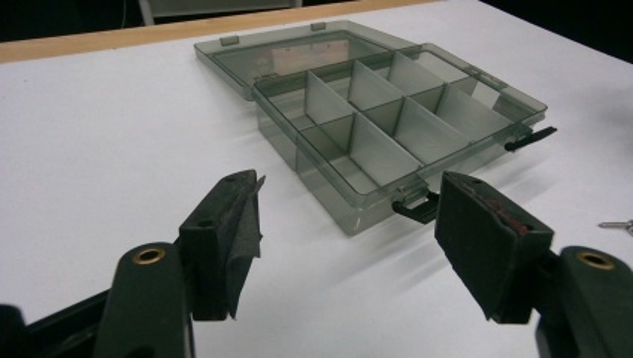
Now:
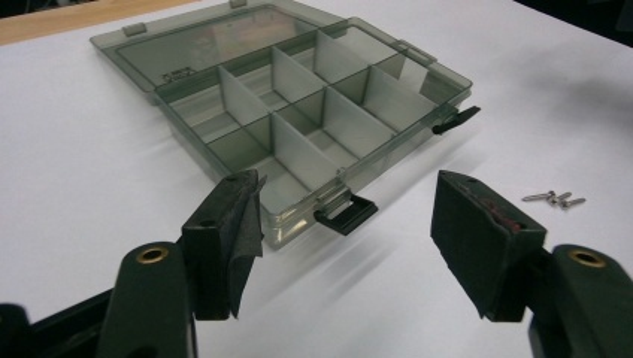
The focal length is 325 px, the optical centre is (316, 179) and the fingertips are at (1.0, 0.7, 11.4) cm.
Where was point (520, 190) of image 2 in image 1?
[596, 216]
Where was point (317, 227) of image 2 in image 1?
[395, 218]
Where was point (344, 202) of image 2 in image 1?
[421, 197]
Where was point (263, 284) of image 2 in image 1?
[337, 265]
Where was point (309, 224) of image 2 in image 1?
[387, 215]
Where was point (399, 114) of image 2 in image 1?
[470, 130]
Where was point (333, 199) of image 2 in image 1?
[412, 191]
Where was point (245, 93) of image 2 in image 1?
[331, 94]
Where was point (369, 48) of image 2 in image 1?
[442, 70]
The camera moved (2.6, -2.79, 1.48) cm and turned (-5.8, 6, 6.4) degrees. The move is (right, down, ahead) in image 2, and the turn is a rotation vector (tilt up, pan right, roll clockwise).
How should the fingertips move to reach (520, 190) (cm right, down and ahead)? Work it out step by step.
Same point in image 1: (596, 216)
Lens distortion: small
With the camera's turn undone = (596, 216) rotated by (5.8, -6, -6.4) degrees = (541, 154)
Shift in y = 154 - 190 = -36 px
Pixels from centre = 154 - 179 = -25 px
Depth = (focal length * move down - pixels from centre * move ahead) / shift = (325 * (-2.79) - (-25) * 1.48) / (-36) = (-906.75 - (-37)) / (-36) = -869.75 / (-36) = 24.2 cm
Right of the camera = (x - centre x) * depth / focal length = (520 - 316) * 24.2 / 325 = 15.2 cm
Down from the camera = (y - centre y) * depth / focal length = (190 - 179) * 24.2 / 325 = 0.8 cm
From the fingertips = (right, down, depth) - fingertips = (15.2, 0.8, 24.2) - (1.0, 0.7, 11.4) = (14.2, 0.1, 12.8) cm
Would the fingertips close on that exact spot? no
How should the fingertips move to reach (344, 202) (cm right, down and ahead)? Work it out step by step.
Same point in image 1: (421, 197)
Lens distortion: small
With the camera's turn undone = (421, 197) rotated by (5.8, -6, -6.4) degrees = (384, 154)
Shift in y = 154 - 202 = -48 px
Pixels from centre = 154 - 179 = -25 px
Depth = (focal length * move down - pixels from centre * move ahead) / shift = (325 * (-2.79) - (-25) * 1.48) / (-48) = (-906.75 - (-37)) / (-48) = -869.75 / (-48) = 18.1 cm
Right of the camera = (x - centre x) * depth / focal length = (344 - 316) * 18.1 / 325 = 1.6 cm
Down from the camera = (y - centre y) * depth / focal length = (202 - 179) * 18.1 / 325 = 1.3 cm
From the fingertips = (right, down, depth) - fingertips = (1.6, 1.3, 18.1) - (1.0, 0.7, 11.4) = (0.6, 0.6, 6.7) cm
Would the fingertips close on that exact spot? no
